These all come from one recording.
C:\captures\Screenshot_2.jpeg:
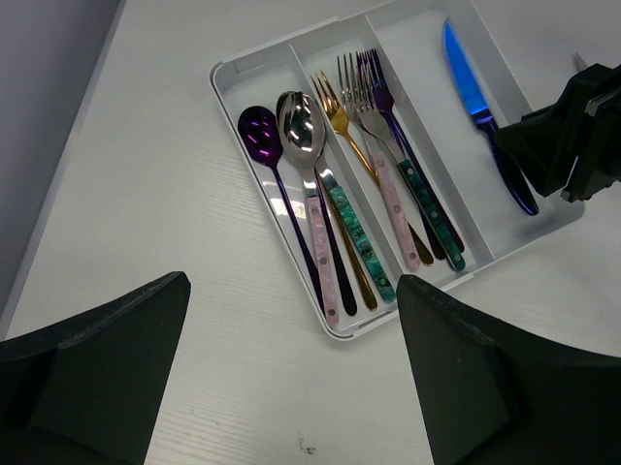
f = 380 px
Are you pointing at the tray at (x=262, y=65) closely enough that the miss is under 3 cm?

No

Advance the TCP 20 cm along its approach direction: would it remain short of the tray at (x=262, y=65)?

Yes

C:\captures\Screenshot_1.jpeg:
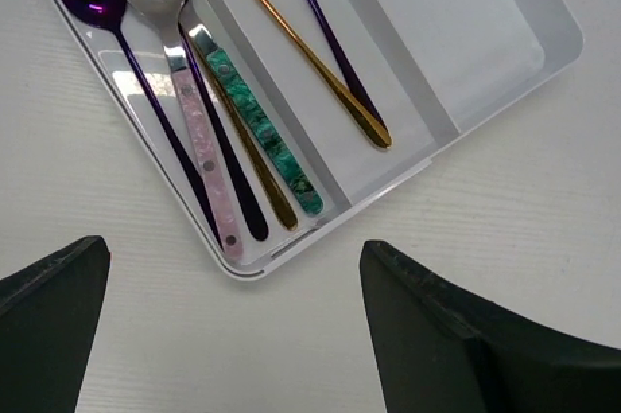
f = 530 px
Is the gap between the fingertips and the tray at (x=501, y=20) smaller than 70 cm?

Yes

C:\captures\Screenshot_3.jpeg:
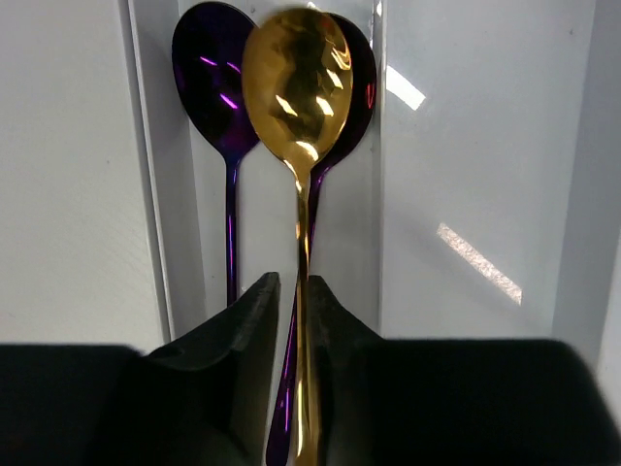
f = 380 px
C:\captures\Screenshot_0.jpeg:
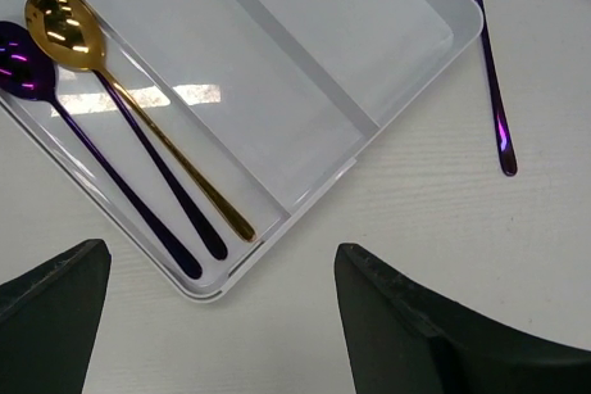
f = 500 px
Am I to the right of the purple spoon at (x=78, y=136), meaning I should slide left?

Yes

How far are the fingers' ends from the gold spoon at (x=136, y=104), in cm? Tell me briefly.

About 21.3 cm.

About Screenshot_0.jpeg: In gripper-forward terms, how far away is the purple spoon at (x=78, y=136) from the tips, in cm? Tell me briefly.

15.9 cm forward.

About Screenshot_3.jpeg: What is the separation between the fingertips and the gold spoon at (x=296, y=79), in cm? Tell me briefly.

Around 7.4 cm to the gold spoon at (x=296, y=79).

